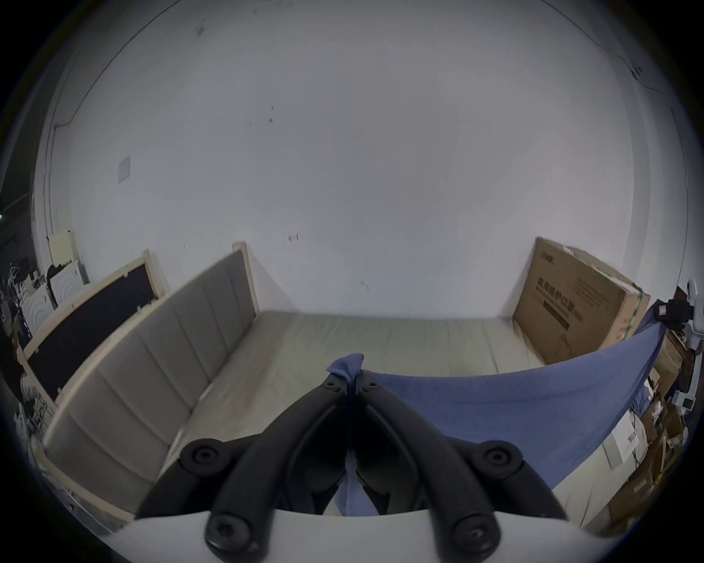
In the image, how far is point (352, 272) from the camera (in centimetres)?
96.3

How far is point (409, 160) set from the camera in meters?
0.727

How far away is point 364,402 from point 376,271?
886 millimetres

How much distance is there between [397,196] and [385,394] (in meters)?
0.840

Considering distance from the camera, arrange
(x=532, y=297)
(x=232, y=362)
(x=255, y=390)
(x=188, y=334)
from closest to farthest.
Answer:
(x=188, y=334) → (x=255, y=390) → (x=232, y=362) → (x=532, y=297)

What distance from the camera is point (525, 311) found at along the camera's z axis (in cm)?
89.6

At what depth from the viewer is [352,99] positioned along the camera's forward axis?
620 mm

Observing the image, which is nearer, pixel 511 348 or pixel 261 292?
pixel 511 348

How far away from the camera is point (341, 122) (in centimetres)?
67.1

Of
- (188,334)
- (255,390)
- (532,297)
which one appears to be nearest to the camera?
(188,334)

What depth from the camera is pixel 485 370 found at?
0.683 meters

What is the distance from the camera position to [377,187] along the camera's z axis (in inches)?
31.01

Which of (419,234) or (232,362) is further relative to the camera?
(419,234)

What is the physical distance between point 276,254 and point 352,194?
0.451 m

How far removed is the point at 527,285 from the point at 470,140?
0.823m

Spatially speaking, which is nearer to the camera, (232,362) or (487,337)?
(232,362)

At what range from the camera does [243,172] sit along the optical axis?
77.2 cm

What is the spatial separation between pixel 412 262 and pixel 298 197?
58.0 cm

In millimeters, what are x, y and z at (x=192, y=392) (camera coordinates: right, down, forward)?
(-545, 376, 508)

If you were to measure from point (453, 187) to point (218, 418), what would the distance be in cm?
123.5

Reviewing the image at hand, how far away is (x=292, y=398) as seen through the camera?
1.976ft

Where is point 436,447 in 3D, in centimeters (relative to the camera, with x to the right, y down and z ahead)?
(2.6, 5.0, 4.7)

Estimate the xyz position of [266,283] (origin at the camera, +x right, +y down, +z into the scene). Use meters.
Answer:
(-0.445, 0.005, 1.017)
